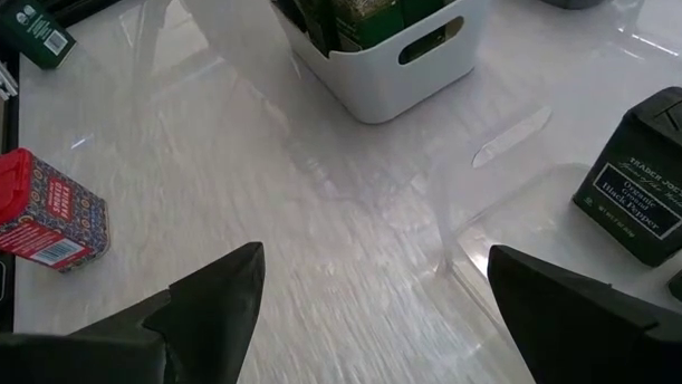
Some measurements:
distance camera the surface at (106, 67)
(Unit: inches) 18.9
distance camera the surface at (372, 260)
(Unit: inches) 9.9
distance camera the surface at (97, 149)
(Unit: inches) 15.3
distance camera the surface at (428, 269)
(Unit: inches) 9.4
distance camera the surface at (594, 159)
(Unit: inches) 10.0
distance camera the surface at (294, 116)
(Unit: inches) 13.7
